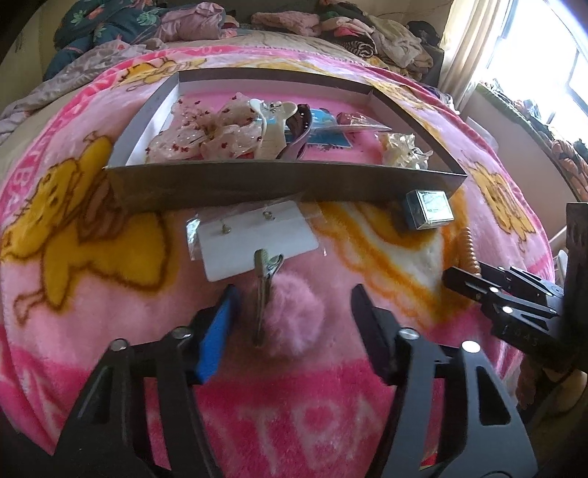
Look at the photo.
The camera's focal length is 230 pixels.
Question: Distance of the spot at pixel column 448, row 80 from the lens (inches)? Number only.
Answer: 44.5

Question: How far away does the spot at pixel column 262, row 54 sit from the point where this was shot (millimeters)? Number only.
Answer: 459

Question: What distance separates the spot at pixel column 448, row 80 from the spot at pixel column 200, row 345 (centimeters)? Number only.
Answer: 203.9

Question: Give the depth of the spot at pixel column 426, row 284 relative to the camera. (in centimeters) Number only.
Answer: 14.9

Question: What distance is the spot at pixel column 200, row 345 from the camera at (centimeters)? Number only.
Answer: 6.7

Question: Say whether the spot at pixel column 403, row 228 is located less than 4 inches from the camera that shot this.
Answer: No

